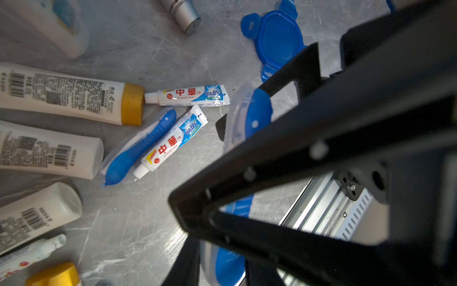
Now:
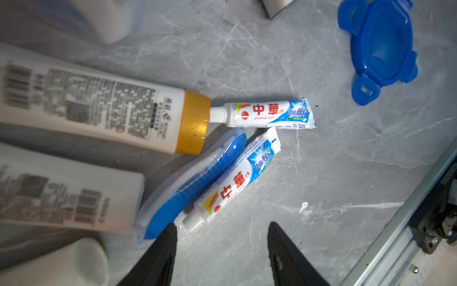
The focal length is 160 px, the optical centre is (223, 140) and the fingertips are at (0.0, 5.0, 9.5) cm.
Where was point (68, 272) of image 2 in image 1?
[52, 197]
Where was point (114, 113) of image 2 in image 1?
[76, 97]
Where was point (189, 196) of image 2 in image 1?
[137, 154]
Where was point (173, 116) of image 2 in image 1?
[116, 98]
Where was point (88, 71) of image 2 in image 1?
[59, 74]
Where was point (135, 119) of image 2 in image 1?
[90, 100]
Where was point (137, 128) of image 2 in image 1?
[92, 106]
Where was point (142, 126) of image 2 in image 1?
[95, 105]
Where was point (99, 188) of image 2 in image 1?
[69, 144]
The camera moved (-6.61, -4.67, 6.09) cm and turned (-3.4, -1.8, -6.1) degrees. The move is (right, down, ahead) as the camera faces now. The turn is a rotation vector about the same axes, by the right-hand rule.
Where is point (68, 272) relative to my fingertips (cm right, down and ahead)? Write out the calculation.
Same point in image 1: (52, 197)
Lens distortion: small
With the camera's turn undone = (52, 197) rotated by (3.4, 1.8, 6.1) degrees = (61, 168)
Shift in y = 168 - 272 = -104 px
Pixels from centre = 168 - 140 = 28 px
Depth = (focal length * move down - pixels from centre * move ahead) / shift = (160 * (-4.67) - 28 * 6.09) / (-104) = (-747.2 - 170.52) / (-104) = -917.72 / (-104) = 8.8 cm
Right of the camera: about -8.6 cm
Down from the camera: about 6.8 cm
From the fingertips = (right, down, depth) - fingertips = (-8.6, 6.8, 8.8) - (0.0, 5.0, 9.5) = (-8.6, 1.8, -0.7) cm
Between the fingers? no
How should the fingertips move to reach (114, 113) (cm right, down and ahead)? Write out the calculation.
Same point in image 1: (76, 97)
Lens distortion: small
With the camera's turn undone = (76, 97) rotated by (3.4, 1.8, 6.1) degrees = (88, 73)
Shift in y = 73 - 113 = -40 px
Pixels from centre = 73 - 140 = -67 px
Depth = (focal length * move down - pixels from centre * move ahead) / shift = (160 * (-4.67) - (-67) * 6.09) / (-40) = (-747.2 - (-408.03)) / (-40) = -339.17 / (-40) = 8.5 cm
Right of the camera = (x - centre x) * depth / focal length = (114 - 223) * 8.5 / 160 = -5.8 cm
Down from the camera = (y - centre y) * depth / focal length = (113 - 140) * 8.5 / 160 = -1.4 cm
From the fingertips = (right, down, depth) - fingertips = (-5.8, -1.4, 8.5) - (0.0, 5.0, 9.5) = (-5.8, -6.4, -1.0) cm
Between the fingers? no
